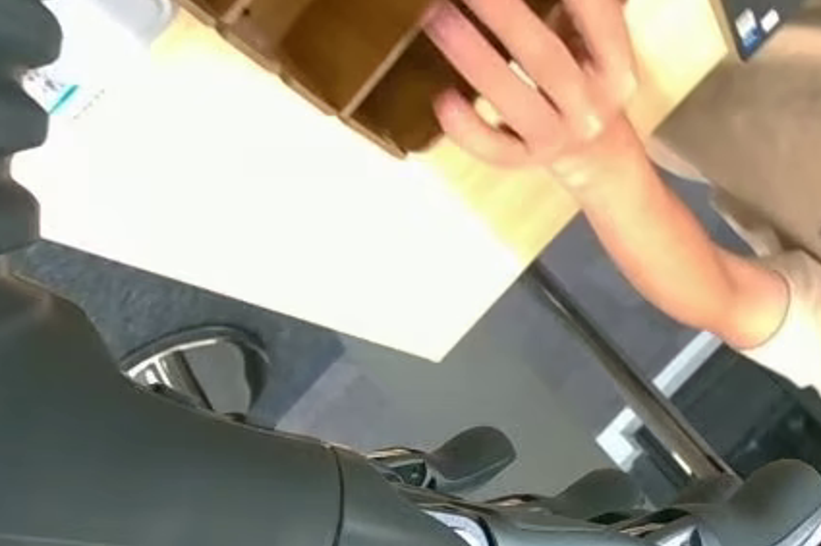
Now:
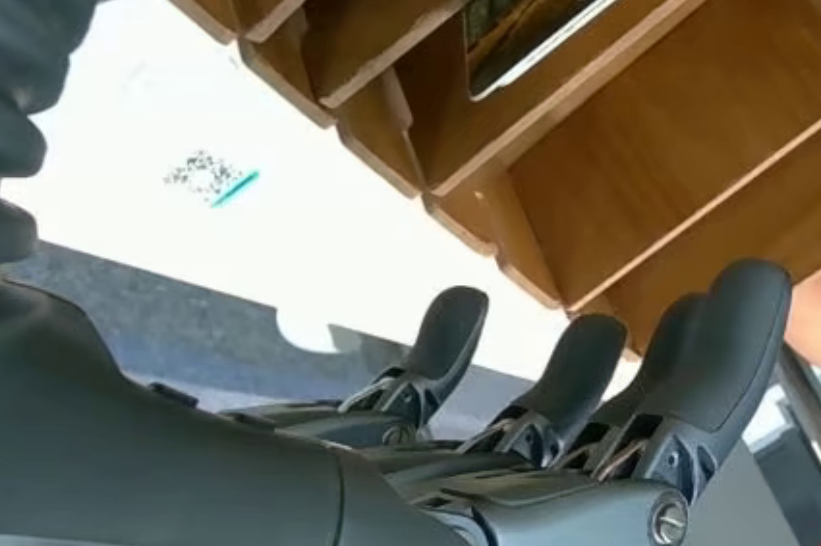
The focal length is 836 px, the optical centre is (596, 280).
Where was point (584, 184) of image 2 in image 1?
[337, 37]
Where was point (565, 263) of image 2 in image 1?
[333, 90]
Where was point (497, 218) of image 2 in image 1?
[275, 61]
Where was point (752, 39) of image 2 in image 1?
out of view
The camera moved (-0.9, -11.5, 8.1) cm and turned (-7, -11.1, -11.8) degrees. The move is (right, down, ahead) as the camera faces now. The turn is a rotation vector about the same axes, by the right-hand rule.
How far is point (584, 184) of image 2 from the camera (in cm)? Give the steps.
In image 1: (337, 37)
Lens distortion: small
With the camera's turn undone = (337, 37) rotated by (7, 11.1, 11.8) degrees = (563, -100)
Disparity in y = -100 - 184 = -284 px
Pixels from centre = -100 - 280 = -380 px
Depth = (focal length × move down - pixels from centre × move ahead) / disparity = (836 × (-11.5) - (-380) × 8.1) / (-284) = (-9614 - (-3078)) / (-284) = -6536 / (-284) = 23.0 cm
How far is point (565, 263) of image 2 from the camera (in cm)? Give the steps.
In image 1: (333, 90)
Lens distortion: small
With the camera's turn undone = (333, 90) rotated by (7, 11.1, 11.8) degrees = (549, -46)
Disparity in y = -46 - 263 = -309 px
Pixels from centre = -46 - 280 = -326 px
Depth = (focal length × move down - pixels from centre × move ahead) / disparity = (836 × (-11.5) - (-326) × 8.1) / (-309) = (-9614 - (-2640.6)) / (-309) = -6973.4 / (-309) = 22.6 cm
